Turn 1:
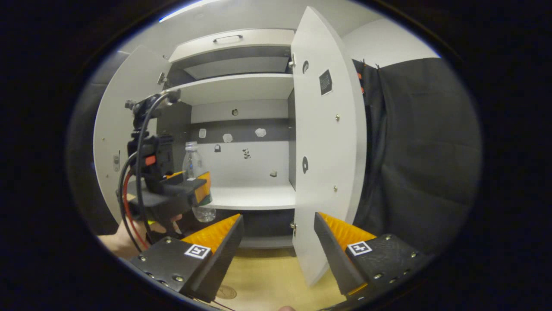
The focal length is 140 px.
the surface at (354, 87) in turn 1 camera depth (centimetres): 10.9
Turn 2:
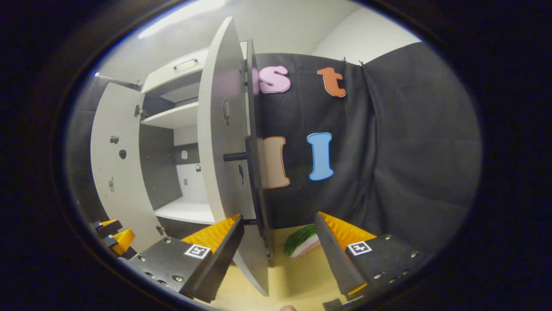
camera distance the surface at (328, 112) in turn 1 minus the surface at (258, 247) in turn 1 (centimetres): -25.2
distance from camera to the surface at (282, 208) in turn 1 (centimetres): 37.1
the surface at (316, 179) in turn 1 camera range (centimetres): 23.4
